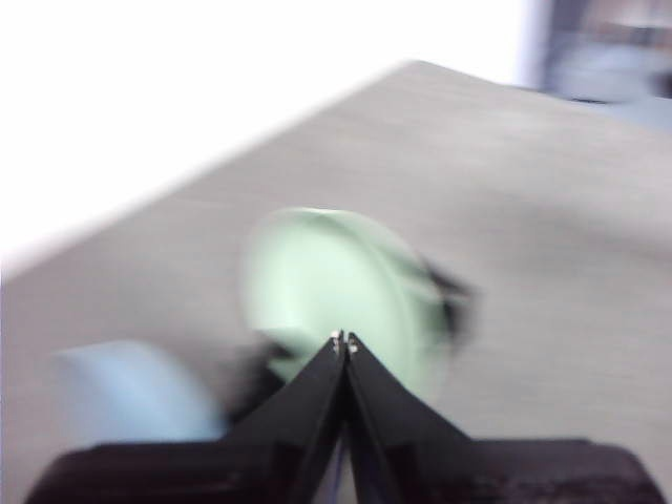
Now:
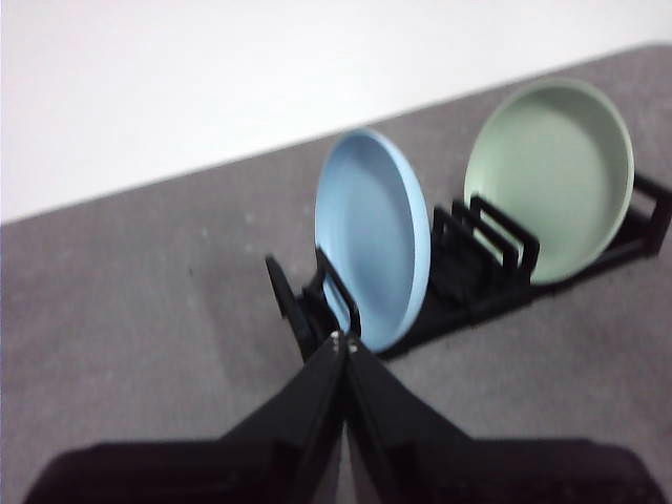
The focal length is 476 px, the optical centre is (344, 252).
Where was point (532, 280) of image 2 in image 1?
hidden
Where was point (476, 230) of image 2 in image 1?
hidden
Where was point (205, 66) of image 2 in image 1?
out of view
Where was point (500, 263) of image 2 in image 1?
hidden
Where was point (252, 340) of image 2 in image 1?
out of view
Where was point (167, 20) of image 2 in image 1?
out of view
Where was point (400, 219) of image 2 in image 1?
hidden
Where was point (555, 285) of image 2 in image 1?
hidden
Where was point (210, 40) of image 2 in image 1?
out of view
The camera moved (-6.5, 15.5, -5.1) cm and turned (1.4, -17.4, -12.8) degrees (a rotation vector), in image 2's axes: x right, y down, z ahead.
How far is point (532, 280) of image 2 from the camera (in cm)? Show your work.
Match in image 1: hidden, so can't triangulate
Depth ≈ 46.5 cm
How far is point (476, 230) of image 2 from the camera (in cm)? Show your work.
Match in image 1: hidden, so can't triangulate
Depth ≈ 48.5 cm
